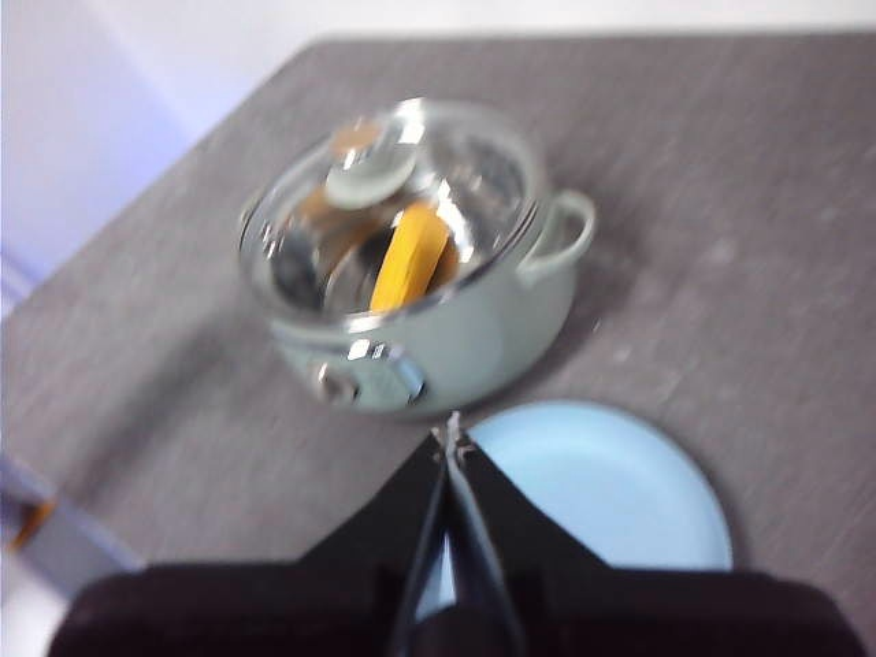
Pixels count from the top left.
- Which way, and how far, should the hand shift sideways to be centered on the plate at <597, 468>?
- 4.0in to the right
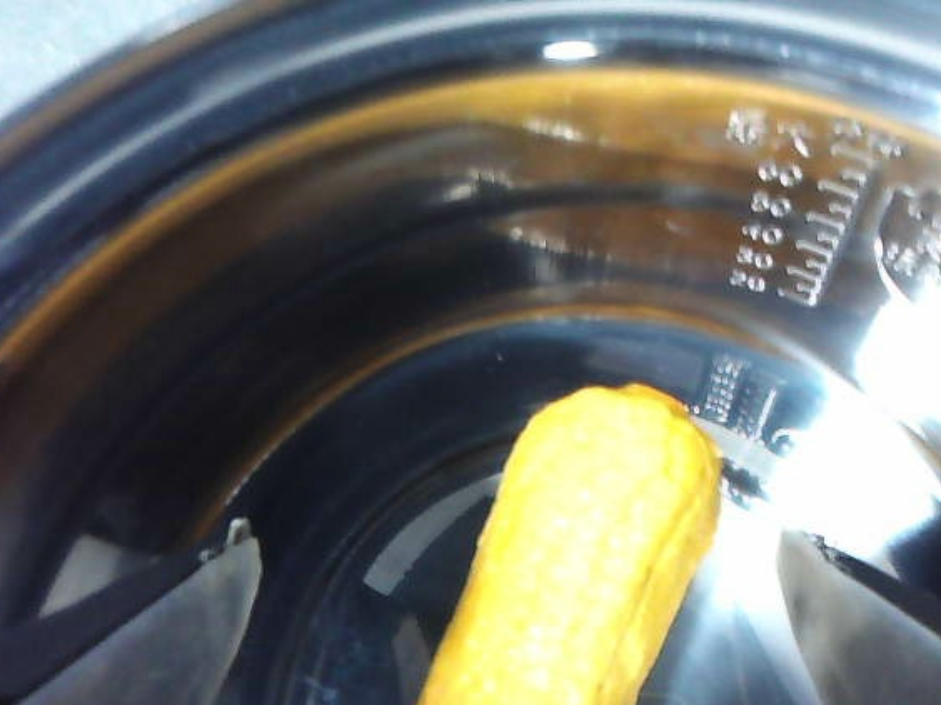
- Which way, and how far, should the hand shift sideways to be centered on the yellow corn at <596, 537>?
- 0.5in to the right
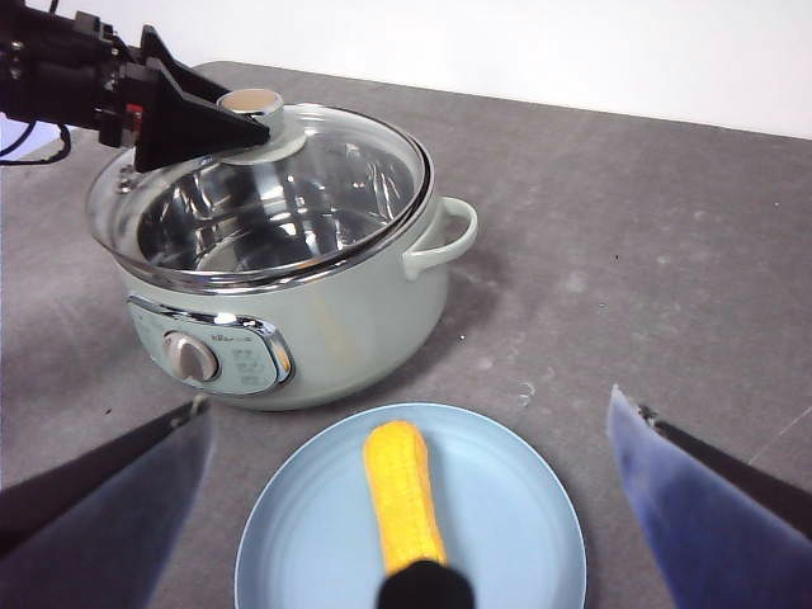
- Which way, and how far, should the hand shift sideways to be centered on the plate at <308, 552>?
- 2.6in to the left
